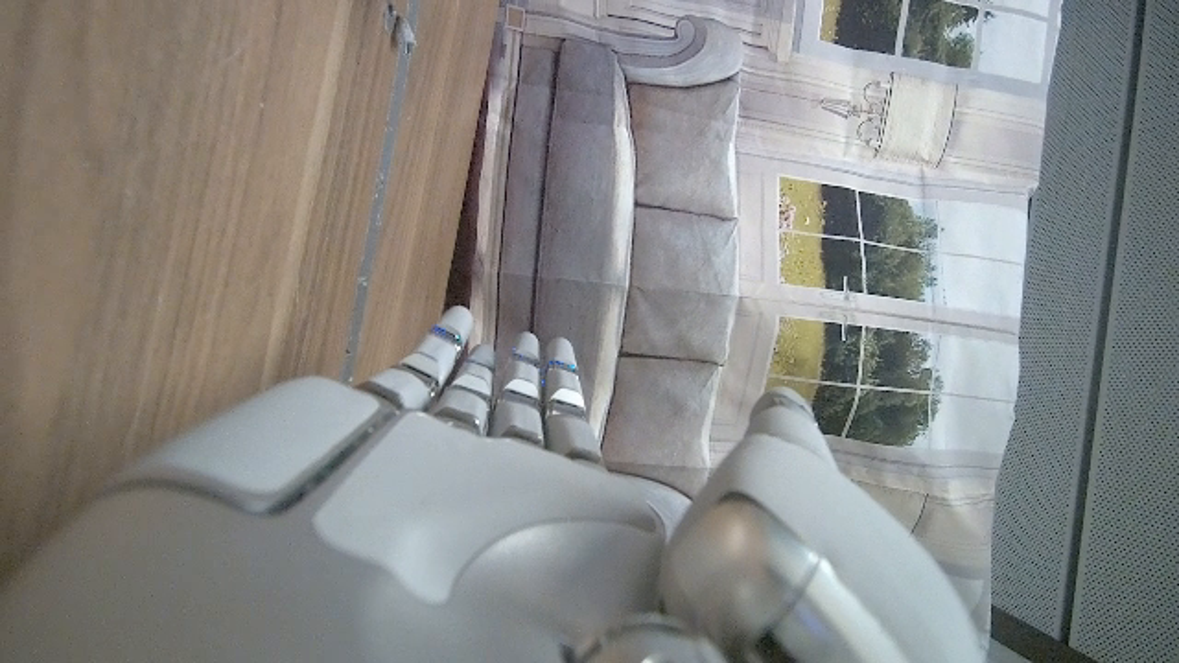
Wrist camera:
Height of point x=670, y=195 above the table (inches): 10.5
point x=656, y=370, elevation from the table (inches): 11.8
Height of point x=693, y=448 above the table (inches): 14.8
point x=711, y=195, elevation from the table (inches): 12.8
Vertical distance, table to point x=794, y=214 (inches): 17.8
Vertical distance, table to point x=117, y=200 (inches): 0.0
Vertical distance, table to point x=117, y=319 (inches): 0.0
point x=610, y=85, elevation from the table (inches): 6.3
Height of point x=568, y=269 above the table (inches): 6.0
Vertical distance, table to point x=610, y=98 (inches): 6.5
